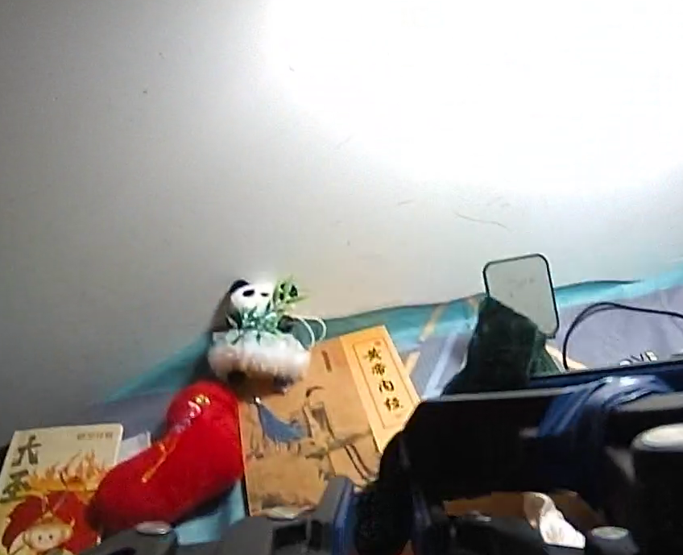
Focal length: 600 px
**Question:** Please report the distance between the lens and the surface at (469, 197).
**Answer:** 25.1 inches

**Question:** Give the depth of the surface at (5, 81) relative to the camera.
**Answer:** 20.0 inches

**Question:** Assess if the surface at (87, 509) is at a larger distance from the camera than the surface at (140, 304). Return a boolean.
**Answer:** false

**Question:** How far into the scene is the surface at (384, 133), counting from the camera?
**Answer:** 23.3 inches

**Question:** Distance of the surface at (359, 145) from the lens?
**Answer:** 23.4 inches

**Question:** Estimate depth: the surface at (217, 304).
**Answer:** 25.8 inches

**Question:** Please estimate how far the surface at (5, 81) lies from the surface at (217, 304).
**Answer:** 13.3 inches

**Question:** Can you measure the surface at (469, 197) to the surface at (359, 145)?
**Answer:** 5.3 inches

